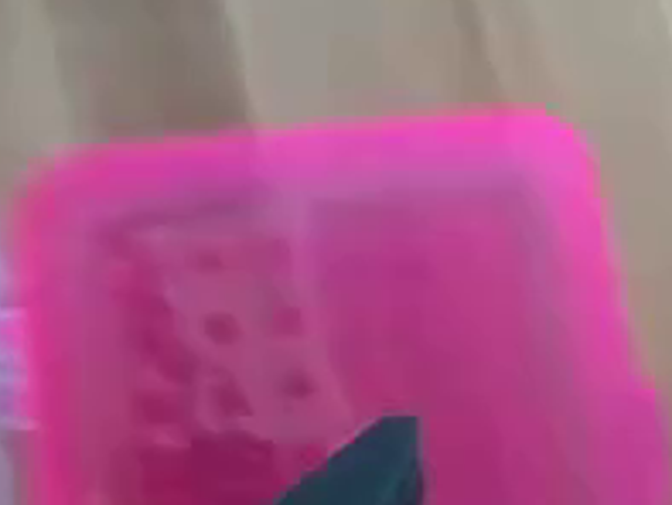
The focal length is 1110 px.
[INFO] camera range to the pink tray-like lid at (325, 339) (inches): 11.1
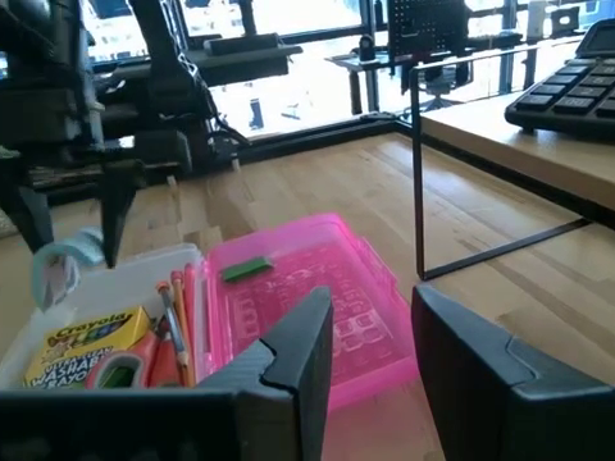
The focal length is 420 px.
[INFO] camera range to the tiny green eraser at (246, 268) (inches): 16.1
